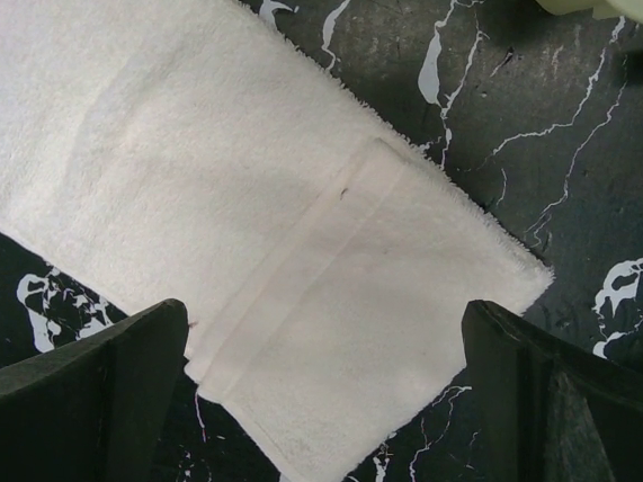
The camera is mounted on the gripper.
The spot at pixel (x=473, y=39) has a depth from the camera of 19 centimeters.
The spot at pixel (x=302, y=417) has a depth from the camera of 24 centimeters.
The spot at pixel (x=248, y=244) has a depth from the camera of 23 centimeters.
The spot at pixel (x=609, y=137) has a depth from the camera of 19 centimeters.
The spot at pixel (x=448, y=475) has a depth from the camera of 26 centimeters.
The spot at pixel (x=485, y=11) has a depth from the camera of 19 centimeters.
